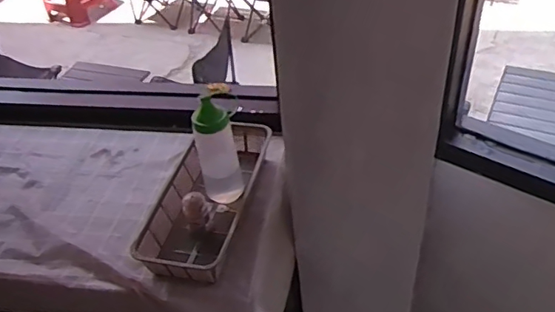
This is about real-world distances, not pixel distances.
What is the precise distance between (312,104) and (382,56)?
13.5cm

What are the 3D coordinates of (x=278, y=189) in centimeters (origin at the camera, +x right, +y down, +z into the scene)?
(0.2, 6.5, 100.1)

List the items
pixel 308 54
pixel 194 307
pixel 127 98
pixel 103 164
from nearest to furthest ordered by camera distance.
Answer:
pixel 308 54
pixel 194 307
pixel 103 164
pixel 127 98

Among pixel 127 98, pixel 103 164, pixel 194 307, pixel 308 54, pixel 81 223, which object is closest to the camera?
pixel 308 54

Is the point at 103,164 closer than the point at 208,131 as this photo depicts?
No

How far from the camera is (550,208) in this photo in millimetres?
1087

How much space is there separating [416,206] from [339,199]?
0.133 meters

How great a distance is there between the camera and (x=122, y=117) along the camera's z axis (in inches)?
47.04

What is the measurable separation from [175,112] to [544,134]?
1021 mm

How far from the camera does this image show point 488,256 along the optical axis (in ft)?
3.839

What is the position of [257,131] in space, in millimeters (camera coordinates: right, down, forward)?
(-39, -49, 1035)

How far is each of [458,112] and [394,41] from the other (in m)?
0.339

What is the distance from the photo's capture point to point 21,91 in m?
1.262

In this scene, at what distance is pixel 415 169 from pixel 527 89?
1030 millimetres

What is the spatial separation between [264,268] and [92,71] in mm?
1582

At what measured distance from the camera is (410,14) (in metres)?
0.653

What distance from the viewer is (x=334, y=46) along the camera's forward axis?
28.04 inches

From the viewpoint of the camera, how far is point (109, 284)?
85.2cm

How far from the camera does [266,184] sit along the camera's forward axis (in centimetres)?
100.5

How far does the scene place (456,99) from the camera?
0.946 m

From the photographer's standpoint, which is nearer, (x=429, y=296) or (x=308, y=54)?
(x=308, y=54)

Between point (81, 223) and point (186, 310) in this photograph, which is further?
point (81, 223)

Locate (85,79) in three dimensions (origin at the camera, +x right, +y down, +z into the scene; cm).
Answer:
(-77.9, -31.1, 210.5)
